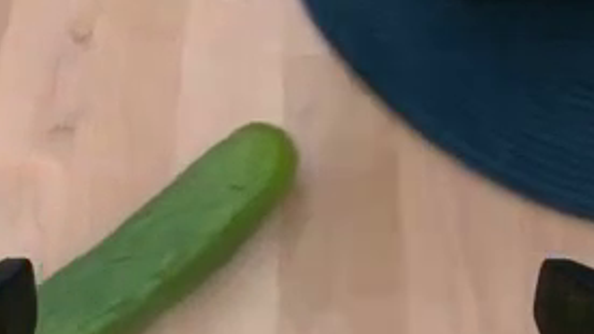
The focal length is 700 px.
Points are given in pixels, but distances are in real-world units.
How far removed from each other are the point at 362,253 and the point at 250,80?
0.093 meters

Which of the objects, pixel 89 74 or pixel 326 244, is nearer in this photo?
pixel 326 244

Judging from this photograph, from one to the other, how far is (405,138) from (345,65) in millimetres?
43

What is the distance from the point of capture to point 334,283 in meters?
0.270

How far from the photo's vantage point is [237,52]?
1.040ft

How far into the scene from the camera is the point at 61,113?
0.313m

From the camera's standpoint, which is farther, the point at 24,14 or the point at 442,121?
the point at 24,14

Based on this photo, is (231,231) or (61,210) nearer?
(231,231)

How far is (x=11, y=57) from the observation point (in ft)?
1.079

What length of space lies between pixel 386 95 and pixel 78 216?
5.50 inches

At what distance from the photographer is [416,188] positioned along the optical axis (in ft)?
0.927

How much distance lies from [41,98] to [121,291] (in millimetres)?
124

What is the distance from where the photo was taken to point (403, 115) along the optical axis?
29.2 centimetres

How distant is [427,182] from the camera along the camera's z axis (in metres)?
0.283

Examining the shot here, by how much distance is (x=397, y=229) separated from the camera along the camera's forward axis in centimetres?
27.6

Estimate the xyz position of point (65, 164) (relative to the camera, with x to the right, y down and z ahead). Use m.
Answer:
(-0.103, -0.001, 0.302)

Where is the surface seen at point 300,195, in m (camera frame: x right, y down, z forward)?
(0.000, 0.011, 0.286)

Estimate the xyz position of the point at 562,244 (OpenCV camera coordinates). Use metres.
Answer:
(0.097, 0.029, 0.268)

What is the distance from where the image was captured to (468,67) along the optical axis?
0.299 meters

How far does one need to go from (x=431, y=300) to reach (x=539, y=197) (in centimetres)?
5.7

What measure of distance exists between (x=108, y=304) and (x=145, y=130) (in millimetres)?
93

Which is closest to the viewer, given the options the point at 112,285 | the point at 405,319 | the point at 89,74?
the point at 112,285

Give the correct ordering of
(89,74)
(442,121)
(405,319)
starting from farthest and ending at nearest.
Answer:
(89,74) → (442,121) → (405,319)
